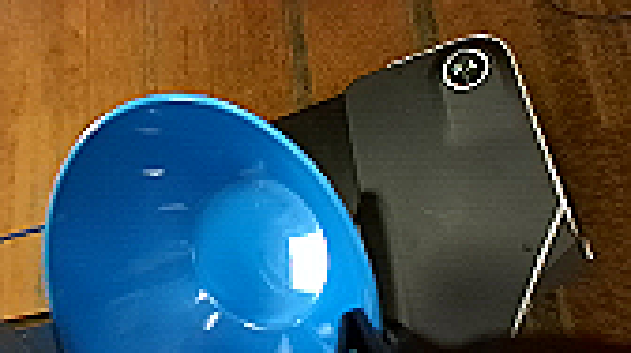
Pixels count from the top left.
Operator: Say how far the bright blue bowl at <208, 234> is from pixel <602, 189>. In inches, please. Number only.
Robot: 27.3
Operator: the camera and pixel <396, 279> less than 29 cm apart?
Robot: no
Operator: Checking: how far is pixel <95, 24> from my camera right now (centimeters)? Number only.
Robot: 139.8
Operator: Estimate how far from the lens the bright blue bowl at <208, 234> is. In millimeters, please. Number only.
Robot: 185
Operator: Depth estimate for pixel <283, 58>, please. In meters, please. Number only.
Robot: 0.932
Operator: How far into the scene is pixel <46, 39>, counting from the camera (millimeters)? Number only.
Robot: 1588
